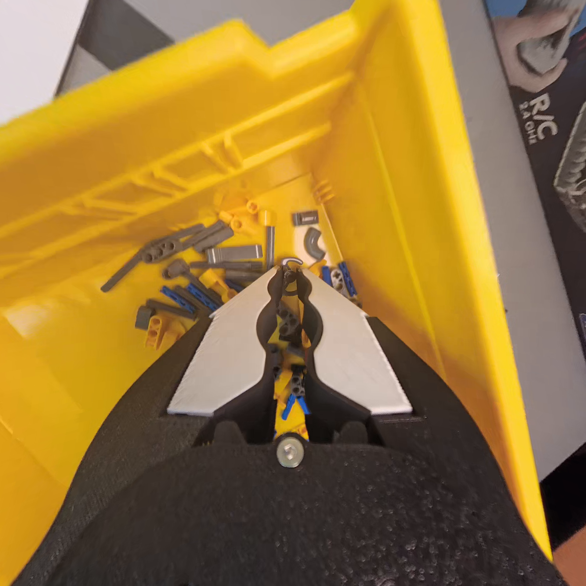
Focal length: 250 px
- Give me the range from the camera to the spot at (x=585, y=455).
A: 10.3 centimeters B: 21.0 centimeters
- B
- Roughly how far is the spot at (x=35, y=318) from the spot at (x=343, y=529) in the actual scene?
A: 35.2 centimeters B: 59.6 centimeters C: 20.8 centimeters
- C
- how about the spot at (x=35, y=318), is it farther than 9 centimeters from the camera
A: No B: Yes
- B
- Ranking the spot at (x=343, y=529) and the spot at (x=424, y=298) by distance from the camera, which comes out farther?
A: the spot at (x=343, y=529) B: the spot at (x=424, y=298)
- B
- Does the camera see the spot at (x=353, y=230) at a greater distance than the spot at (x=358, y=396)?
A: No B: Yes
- B
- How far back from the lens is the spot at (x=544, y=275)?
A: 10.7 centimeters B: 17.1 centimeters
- B
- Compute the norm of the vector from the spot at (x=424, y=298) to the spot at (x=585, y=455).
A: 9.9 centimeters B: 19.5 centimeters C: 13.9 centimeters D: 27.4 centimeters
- D
